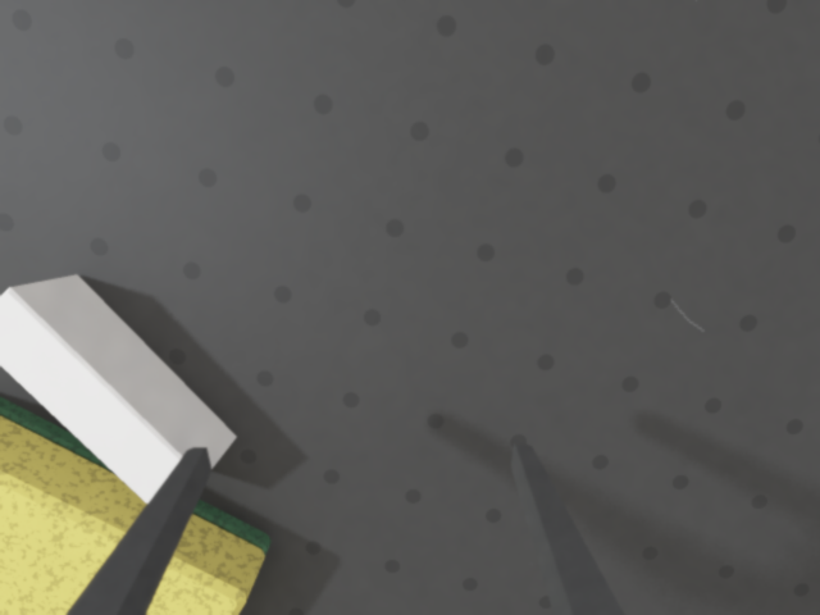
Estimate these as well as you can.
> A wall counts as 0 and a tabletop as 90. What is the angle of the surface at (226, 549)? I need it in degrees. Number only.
0
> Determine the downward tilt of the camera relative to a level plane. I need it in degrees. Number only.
78
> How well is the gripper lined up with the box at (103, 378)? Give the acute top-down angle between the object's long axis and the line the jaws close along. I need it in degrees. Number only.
50
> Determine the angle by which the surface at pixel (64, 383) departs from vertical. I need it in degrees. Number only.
90
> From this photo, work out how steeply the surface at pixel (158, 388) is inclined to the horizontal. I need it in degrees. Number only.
90
